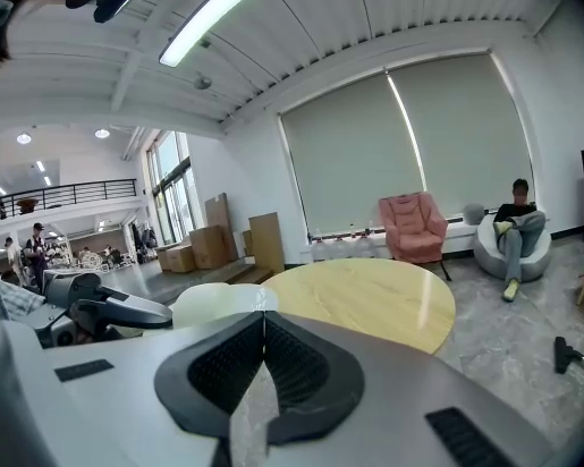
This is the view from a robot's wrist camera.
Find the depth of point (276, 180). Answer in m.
2.53 m
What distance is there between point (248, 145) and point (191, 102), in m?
1.13 m
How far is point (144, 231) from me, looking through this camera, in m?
4.58 m
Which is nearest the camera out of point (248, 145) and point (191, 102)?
point (191, 102)
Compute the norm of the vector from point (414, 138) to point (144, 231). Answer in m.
7.18 m
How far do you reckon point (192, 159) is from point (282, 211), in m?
2.57 m
